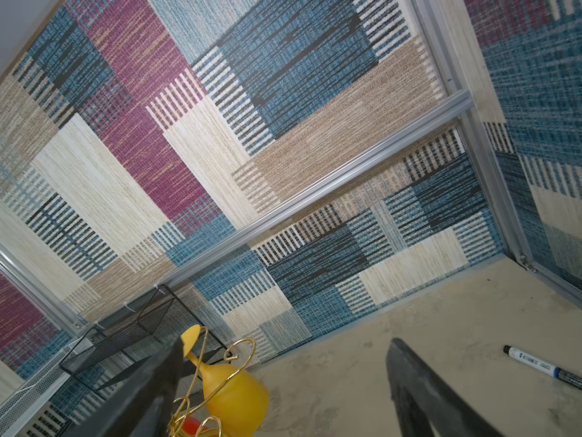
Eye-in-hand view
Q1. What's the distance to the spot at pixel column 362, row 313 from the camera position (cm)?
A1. 71.9

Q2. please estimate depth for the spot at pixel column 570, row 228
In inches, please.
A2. 17.2

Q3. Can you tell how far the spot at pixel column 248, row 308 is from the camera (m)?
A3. 0.745

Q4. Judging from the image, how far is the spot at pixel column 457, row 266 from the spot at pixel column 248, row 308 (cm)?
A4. 58.4

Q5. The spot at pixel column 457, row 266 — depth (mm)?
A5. 650

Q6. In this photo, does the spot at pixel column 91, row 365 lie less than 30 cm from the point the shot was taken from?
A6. no

